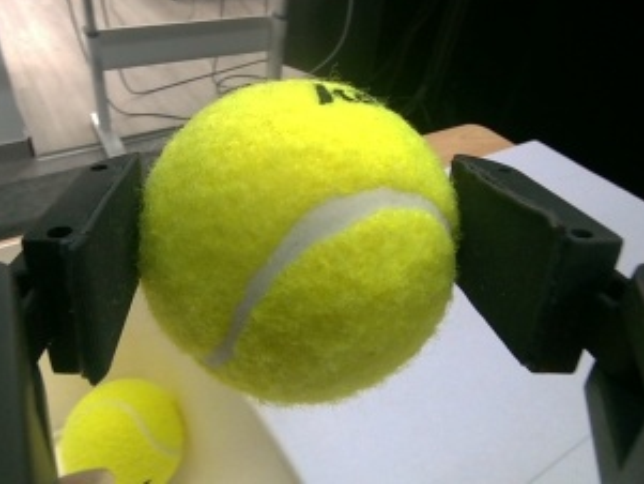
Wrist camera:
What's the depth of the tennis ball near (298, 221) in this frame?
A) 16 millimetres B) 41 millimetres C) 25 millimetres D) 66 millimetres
D
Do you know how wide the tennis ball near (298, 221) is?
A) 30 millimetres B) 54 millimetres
B
